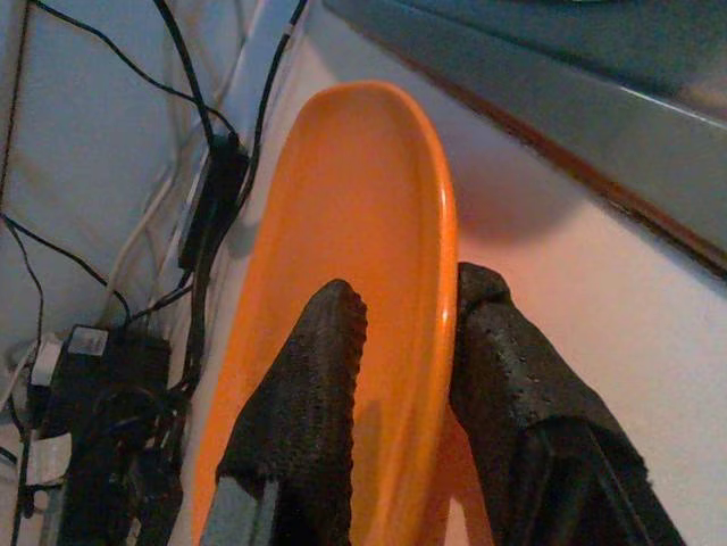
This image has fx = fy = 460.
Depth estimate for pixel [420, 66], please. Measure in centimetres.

18.0 cm.

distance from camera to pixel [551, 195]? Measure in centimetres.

11.1 cm.

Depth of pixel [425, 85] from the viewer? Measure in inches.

6.8 in.

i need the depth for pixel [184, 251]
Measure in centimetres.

43.6 cm.

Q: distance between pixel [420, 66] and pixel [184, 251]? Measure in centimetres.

32.8 cm.

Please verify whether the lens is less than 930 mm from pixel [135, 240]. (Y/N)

Y.

